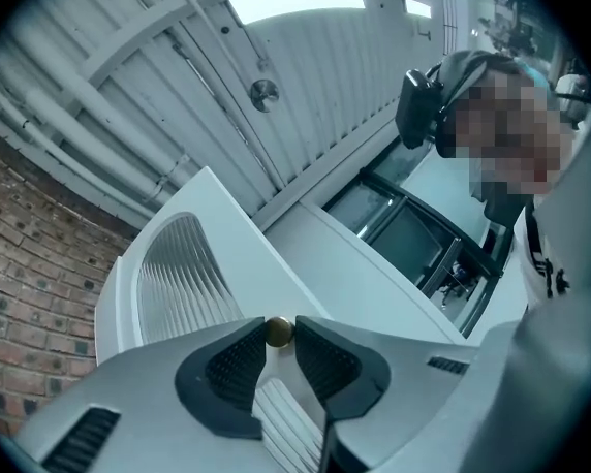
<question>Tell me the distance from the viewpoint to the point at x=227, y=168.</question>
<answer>Roughly 1.226 m.</answer>
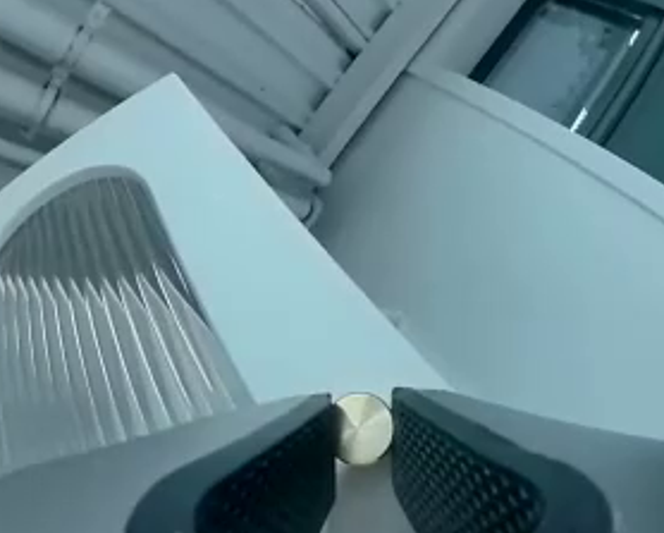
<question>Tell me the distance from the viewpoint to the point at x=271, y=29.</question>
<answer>Roughly 1.204 m.</answer>
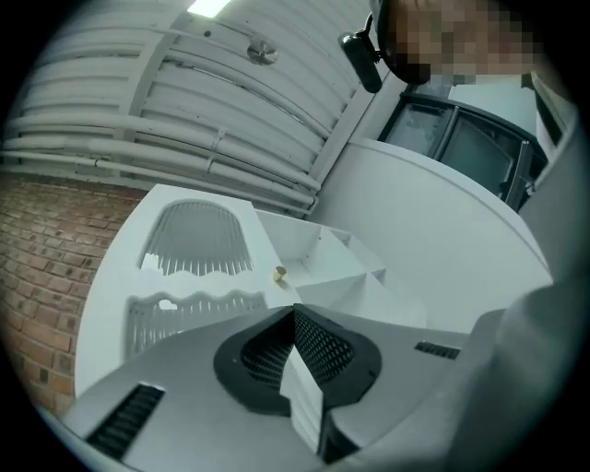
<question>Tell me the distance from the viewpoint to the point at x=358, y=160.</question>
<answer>Roughly 1.205 m.</answer>
